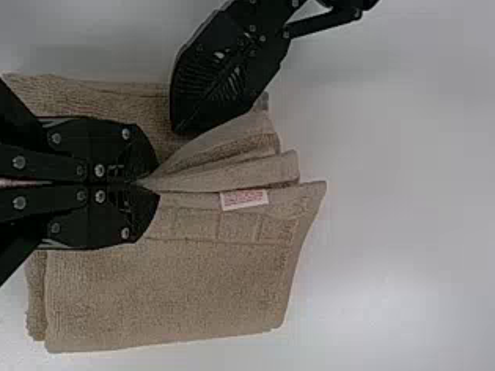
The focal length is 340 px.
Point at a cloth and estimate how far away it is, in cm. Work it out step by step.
Position in the image: (190, 285)
Edge pixels: (161, 87), (183, 340)
Size in pixels = √((183 − 161)² + (340 − 87)²) = 254 px
Real size ≈ 19.4 cm
Distance from the camera = focal length × real size ÷ size in pixels = 340 × 19.4 ÷ 254 = 26.0 cm
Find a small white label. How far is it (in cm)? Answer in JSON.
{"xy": [238, 200], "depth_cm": 22.2}
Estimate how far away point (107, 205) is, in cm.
15.4
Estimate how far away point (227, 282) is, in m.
0.273
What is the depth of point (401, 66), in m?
0.304
